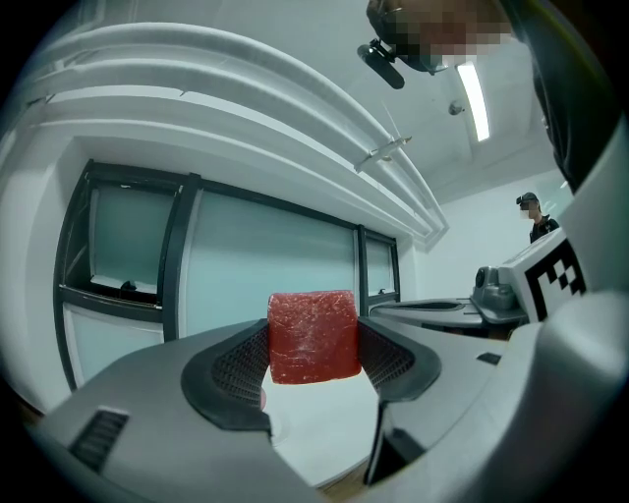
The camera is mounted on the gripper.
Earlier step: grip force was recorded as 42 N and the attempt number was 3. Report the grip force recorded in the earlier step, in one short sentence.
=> The recorded grip force was 42 N.
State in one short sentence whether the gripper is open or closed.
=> The gripper is closed around a red block.
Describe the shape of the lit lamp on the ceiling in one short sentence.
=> The lit lamp is a long, narrow strip.
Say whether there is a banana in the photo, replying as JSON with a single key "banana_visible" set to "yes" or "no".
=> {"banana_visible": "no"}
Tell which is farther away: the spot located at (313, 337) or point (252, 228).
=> Between the spot located at (313, 337) and point (252, 228), the one lying at greater depth is point (252, 228).
